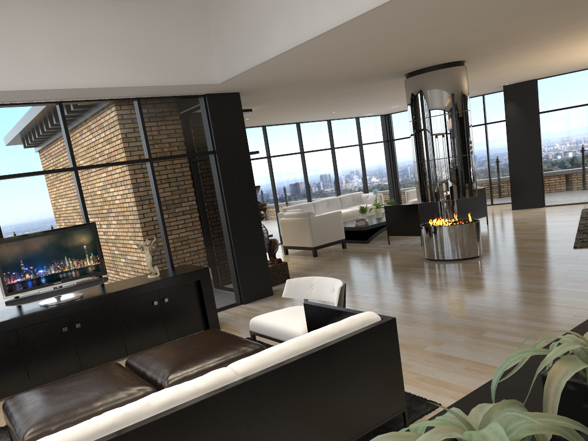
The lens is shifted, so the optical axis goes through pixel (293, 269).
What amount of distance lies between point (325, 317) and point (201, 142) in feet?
12.7

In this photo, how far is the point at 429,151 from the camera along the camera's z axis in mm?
7202

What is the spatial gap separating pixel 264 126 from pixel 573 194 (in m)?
6.93

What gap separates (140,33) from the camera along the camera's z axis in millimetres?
5218

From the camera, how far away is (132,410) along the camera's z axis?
6.83 feet

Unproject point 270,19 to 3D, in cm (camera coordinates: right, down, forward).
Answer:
(-23, -236, 479)

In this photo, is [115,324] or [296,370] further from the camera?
[115,324]

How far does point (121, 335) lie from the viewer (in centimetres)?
524

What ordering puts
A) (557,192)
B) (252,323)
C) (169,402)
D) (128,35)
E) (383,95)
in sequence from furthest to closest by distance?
(557,192)
(383,95)
(128,35)
(252,323)
(169,402)

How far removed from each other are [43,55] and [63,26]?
1.17 ft

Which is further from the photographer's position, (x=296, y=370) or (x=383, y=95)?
(x=383, y=95)

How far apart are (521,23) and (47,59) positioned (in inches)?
182

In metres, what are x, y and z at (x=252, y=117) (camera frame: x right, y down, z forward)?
(-0.78, -2.87, 9.58)

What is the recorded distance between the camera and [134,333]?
17.5ft

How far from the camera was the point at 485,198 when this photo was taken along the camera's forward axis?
32.8ft

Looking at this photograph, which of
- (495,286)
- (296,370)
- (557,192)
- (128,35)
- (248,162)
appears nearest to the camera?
(296,370)

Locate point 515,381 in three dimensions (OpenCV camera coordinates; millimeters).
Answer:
(538, 273, 1231)

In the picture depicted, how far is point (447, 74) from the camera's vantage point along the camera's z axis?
6852mm

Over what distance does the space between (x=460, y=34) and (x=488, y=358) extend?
10.9ft

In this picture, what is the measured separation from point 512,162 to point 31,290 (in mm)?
10140

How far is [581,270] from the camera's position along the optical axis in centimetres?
590

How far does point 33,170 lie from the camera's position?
5296 millimetres

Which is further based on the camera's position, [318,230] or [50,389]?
[318,230]
